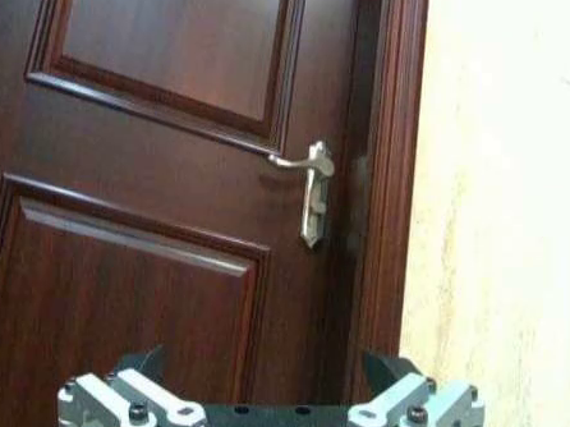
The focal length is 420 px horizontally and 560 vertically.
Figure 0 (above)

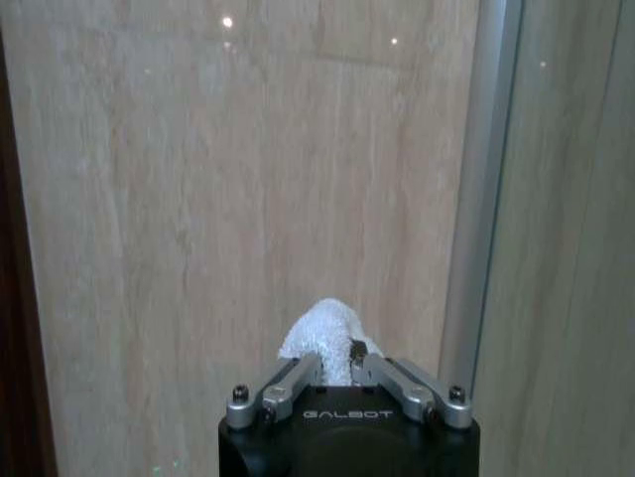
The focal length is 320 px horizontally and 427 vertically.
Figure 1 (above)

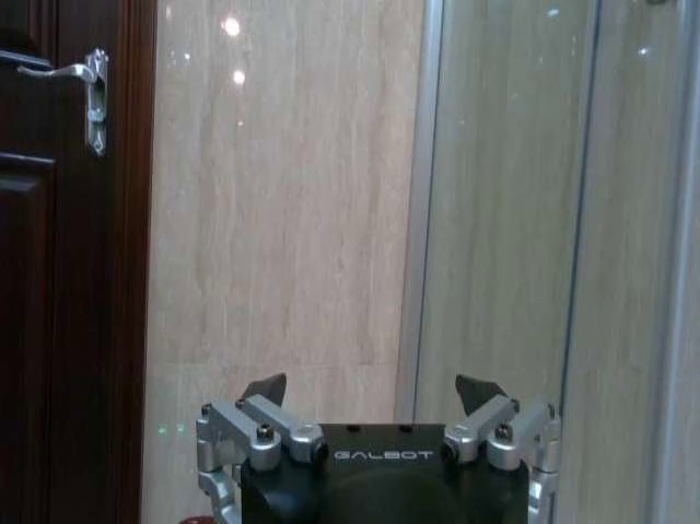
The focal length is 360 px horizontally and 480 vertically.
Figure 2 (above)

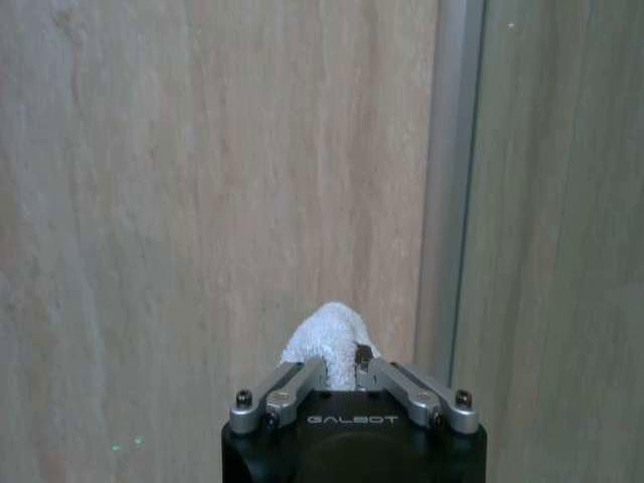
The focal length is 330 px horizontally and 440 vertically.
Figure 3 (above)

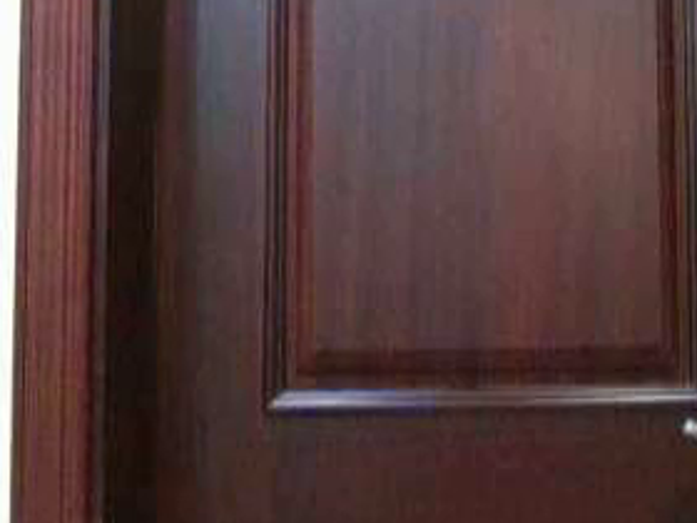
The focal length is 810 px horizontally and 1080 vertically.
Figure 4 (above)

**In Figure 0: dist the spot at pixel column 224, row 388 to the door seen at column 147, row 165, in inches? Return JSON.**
{"result_in": 12.2}

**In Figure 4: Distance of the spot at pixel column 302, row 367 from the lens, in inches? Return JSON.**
{"result_in": 33.2}

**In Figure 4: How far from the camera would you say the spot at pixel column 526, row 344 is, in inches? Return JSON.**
{"result_in": 31.4}

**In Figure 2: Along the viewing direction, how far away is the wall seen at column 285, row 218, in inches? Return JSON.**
{"result_in": 27.5}

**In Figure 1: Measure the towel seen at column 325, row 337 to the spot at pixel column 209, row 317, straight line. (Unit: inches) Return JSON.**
{"result_in": 9.5}

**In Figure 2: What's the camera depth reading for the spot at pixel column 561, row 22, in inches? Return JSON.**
{"result_in": 18.4}

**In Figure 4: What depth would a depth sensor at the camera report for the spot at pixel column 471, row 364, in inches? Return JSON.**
{"result_in": 31.8}

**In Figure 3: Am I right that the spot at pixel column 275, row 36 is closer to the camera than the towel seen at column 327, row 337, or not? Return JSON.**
{"result": false}

